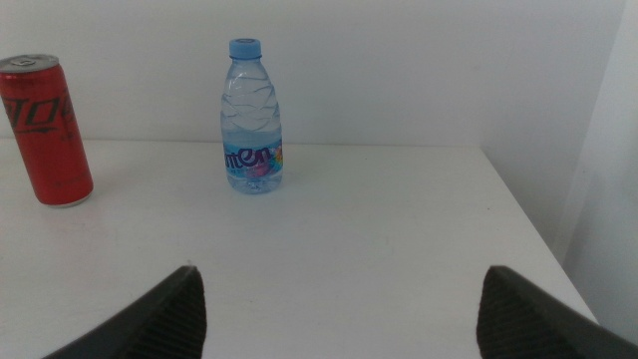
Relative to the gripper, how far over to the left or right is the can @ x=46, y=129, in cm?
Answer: 27.4 left
